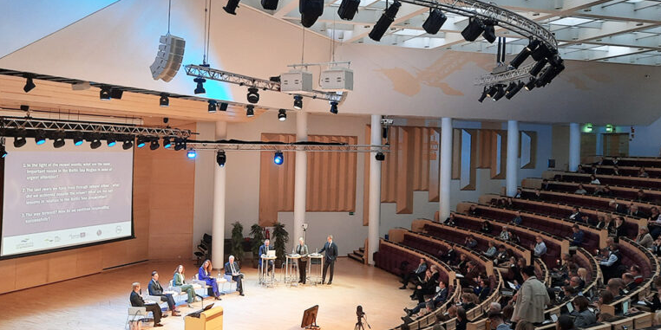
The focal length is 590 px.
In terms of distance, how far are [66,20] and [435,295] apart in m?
8.80

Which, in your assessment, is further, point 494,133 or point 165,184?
point 494,133

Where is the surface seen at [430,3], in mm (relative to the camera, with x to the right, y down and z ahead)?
(1295, -2110, 7814)

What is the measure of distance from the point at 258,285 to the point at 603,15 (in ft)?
33.2

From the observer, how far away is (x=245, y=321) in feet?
39.0

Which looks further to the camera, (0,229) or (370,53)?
(370,53)

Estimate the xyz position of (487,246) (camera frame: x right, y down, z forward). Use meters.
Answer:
(4.24, 2.22, 16.38)

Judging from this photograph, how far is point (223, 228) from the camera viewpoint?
1701cm

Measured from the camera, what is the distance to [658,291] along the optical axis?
22.6 ft

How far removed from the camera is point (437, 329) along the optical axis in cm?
621

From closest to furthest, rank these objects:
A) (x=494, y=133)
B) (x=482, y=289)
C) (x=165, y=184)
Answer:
1. (x=482, y=289)
2. (x=165, y=184)
3. (x=494, y=133)

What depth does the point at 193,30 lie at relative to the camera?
1063cm

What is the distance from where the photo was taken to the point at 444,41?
15795 mm

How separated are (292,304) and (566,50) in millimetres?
10933

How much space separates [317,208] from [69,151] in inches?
348

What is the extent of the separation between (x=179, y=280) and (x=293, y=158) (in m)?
7.77

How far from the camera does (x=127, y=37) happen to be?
30.2 feet

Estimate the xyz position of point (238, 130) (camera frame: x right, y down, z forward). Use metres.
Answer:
(-2.98, -1.12, 18.85)

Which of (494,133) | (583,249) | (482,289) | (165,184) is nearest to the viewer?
(482,289)

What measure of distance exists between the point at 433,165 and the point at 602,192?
18.7 feet

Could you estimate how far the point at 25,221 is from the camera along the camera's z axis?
12.6 metres

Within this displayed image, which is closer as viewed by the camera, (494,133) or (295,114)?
(295,114)

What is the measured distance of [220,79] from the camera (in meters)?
10.6
